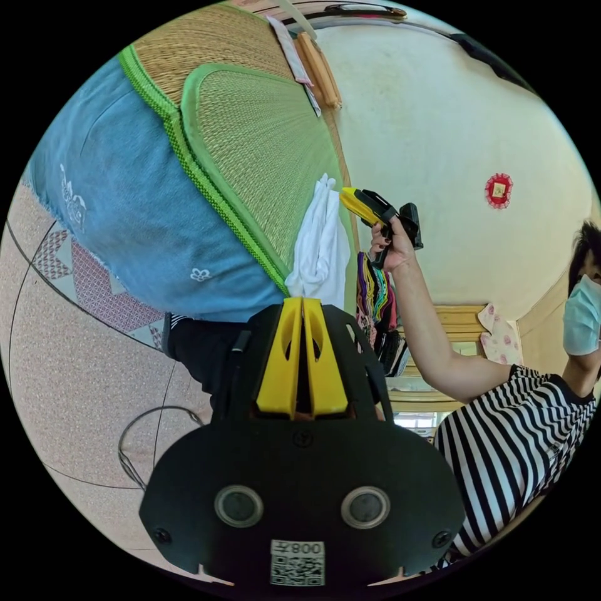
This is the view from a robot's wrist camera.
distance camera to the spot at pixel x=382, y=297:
1369 millimetres
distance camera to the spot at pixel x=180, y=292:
248 millimetres
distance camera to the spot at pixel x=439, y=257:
1539 millimetres
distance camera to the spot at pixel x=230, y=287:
253 millimetres
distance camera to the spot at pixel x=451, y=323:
1982 millimetres
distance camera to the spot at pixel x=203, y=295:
260 millimetres
